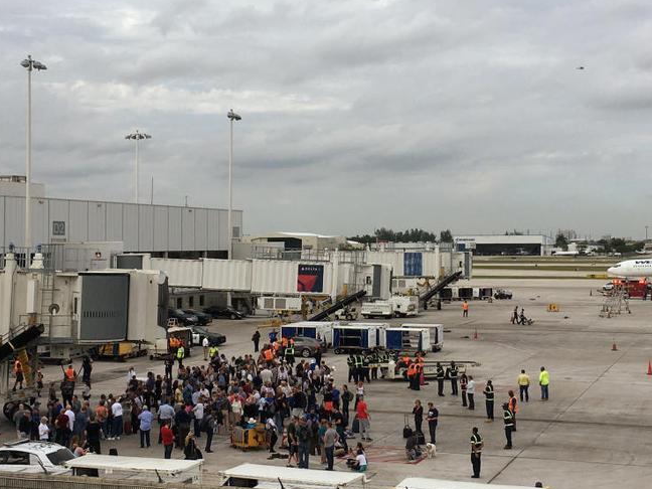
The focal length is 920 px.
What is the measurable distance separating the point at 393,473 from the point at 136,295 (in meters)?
11.2

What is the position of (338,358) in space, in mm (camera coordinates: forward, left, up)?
(45474, -623, -5664)

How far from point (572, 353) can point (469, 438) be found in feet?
72.9

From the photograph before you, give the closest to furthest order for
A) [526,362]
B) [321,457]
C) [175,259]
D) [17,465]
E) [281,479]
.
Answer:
[281,479]
[17,465]
[321,457]
[526,362]
[175,259]

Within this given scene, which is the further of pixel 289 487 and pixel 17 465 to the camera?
pixel 17 465

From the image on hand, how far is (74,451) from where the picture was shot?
70.3 ft

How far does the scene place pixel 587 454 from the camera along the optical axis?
943 inches

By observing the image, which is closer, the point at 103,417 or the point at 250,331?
the point at 103,417

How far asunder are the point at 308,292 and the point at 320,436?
37098 mm

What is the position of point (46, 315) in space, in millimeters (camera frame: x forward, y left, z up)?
(28254, 8611, -2189)

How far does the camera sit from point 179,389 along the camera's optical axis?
96.3ft

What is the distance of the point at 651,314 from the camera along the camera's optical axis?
71.6 m

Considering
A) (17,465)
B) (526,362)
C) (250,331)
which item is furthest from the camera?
(250,331)

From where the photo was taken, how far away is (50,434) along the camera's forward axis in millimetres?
25353

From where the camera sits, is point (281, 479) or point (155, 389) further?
point (155, 389)

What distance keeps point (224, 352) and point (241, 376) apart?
51.5 feet

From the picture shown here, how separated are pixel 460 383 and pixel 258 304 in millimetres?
31057

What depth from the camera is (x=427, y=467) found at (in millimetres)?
22667

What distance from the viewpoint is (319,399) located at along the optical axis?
3266 cm

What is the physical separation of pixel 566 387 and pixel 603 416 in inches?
236

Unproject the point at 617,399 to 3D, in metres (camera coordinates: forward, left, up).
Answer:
(32.57, -10.33, -5.52)

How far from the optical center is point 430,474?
71.7 feet

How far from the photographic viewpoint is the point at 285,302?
6162 cm
